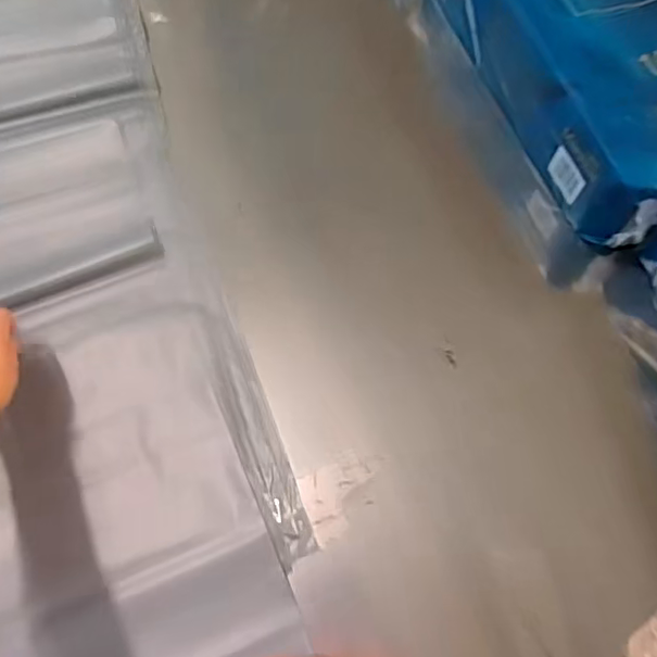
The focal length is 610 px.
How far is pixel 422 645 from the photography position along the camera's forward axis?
1.713ft

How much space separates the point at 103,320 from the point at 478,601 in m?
0.432

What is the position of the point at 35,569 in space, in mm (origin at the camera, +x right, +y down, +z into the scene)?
(-244, 201, 519)

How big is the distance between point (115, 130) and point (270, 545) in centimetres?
47.5

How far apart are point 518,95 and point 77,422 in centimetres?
56.1

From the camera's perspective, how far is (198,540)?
0.531 metres

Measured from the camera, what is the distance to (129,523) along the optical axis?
0.533 meters

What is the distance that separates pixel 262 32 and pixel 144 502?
57.1 centimetres

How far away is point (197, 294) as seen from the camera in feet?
2.043

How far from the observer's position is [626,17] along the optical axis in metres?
0.616

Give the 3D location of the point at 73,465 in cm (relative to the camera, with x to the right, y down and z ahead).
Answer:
(-22.8, 12.2, 55.4)

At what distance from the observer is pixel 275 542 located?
1.746 ft

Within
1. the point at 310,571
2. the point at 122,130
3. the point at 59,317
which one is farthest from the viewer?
the point at 122,130

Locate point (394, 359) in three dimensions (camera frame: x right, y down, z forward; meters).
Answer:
(0.071, 0.034, 0.662)

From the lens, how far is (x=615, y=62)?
1.978ft

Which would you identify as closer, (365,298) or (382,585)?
(382,585)

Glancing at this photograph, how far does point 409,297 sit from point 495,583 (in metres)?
0.303

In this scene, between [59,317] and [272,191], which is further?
[272,191]

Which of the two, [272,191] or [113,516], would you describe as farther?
[272,191]

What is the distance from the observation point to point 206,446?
0.561 metres

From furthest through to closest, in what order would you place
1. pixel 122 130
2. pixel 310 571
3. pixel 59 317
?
pixel 122 130 > pixel 59 317 > pixel 310 571

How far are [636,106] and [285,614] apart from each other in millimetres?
567

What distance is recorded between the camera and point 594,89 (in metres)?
0.591
